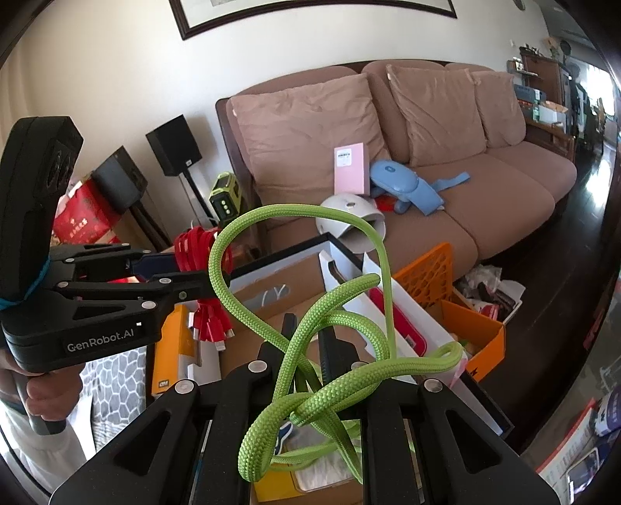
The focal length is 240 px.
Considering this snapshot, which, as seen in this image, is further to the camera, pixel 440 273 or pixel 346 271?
pixel 440 273

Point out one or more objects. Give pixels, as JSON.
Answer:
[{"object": "tangled green cord", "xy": [310, 333]}]

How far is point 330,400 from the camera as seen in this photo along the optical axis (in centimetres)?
6.1

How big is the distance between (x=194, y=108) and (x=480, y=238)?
1240 mm

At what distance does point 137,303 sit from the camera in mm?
86

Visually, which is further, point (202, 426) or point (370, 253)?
point (370, 253)

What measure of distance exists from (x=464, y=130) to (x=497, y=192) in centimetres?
42.9

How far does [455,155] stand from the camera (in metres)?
0.88

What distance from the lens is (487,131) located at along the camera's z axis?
34.42 inches

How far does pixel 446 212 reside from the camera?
671 mm

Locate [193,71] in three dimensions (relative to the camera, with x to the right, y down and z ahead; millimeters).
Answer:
(-499, -839, 743)

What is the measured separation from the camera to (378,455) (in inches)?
1.67

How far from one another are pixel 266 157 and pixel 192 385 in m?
0.81

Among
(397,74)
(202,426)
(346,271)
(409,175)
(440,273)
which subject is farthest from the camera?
(397,74)

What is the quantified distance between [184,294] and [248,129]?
0.82 m

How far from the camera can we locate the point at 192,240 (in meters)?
0.15

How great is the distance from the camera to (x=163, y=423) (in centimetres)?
5.1

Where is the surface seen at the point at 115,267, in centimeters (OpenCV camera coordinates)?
(-13.3, 0.6, 12.9)
